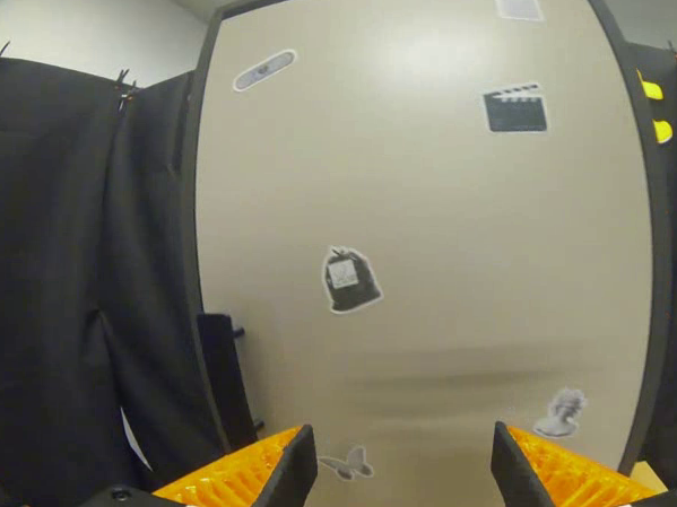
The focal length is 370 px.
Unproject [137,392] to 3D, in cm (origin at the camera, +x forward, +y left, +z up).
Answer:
(73.1, 51.4, -36.3)

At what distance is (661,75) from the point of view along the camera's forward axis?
1.991 feet

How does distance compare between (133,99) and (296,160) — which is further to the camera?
(133,99)

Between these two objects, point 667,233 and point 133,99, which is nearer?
point 667,233

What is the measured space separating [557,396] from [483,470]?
104 millimetres

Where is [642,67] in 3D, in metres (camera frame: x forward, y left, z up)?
(0.625, -0.820, 0.656)

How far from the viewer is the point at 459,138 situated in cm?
24.4

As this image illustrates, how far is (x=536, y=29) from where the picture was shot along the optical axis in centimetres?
22.0

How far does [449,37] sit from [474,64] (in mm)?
39

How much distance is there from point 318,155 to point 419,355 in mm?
190

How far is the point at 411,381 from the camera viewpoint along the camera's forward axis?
0.258 metres

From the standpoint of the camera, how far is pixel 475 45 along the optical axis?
23.7 cm

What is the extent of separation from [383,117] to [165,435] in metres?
0.909

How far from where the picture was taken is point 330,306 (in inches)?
10.72

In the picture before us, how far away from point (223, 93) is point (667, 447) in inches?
51.18

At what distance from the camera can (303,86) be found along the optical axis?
275 millimetres

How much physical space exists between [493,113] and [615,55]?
0.471 feet

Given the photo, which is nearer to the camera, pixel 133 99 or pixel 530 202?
pixel 530 202

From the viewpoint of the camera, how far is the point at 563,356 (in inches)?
8.81

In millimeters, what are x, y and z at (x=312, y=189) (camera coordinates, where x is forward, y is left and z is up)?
(273, 21, 56)

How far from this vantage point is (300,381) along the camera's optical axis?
0.282 m
